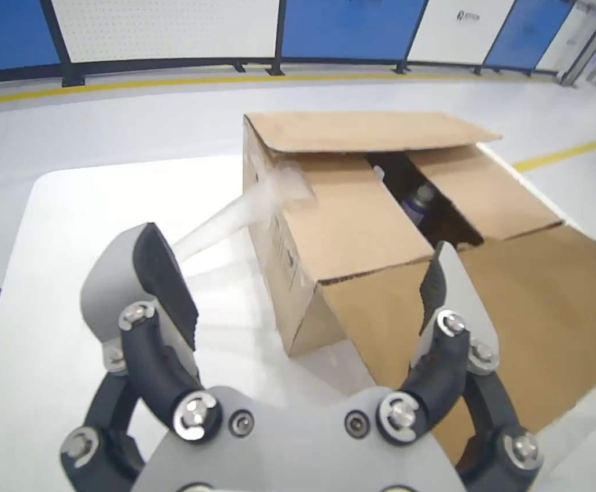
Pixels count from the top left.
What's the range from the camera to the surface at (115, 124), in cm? About 149.8 cm
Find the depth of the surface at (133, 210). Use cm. About 40.7 cm
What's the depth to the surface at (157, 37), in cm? About 171.4 cm
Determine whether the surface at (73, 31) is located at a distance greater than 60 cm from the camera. Yes
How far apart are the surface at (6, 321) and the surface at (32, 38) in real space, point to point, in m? About 2.147 m
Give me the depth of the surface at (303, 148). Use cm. About 25.4 cm
